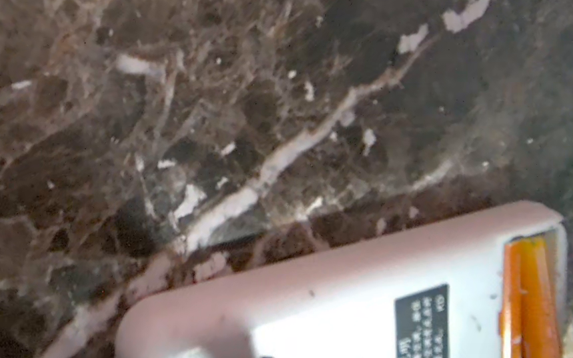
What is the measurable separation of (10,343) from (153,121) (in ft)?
0.18

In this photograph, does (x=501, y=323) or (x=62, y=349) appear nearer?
(x=62, y=349)

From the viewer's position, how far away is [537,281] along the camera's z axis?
0.15 m

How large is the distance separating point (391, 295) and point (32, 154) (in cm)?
8.9

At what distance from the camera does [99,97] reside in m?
0.09

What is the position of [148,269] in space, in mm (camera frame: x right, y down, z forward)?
(-33, 20, 103)

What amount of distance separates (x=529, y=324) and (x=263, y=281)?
83mm

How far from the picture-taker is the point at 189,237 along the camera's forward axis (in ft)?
0.35

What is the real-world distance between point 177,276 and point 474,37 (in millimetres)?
108

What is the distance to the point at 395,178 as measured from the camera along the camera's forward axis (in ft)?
0.46

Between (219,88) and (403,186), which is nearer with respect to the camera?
(219,88)

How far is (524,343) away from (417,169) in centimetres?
5.3

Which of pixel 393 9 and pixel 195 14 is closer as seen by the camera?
pixel 195 14

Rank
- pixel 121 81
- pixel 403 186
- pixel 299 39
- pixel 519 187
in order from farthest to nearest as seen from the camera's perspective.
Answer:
pixel 519 187 > pixel 403 186 > pixel 299 39 > pixel 121 81

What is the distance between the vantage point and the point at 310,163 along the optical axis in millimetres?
122

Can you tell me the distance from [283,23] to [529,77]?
0.300 feet

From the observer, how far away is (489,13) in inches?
5.83

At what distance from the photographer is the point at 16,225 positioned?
0.277 ft

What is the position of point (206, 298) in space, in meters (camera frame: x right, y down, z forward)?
(-0.018, 0.024, 0.100)

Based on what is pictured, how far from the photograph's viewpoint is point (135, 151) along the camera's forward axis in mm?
96

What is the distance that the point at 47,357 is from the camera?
9.3 centimetres

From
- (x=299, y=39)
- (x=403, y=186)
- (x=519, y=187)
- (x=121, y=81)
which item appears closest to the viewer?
(x=121, y=81)

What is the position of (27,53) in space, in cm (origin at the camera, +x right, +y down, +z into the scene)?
(-5.2, -2.3, 7.9)
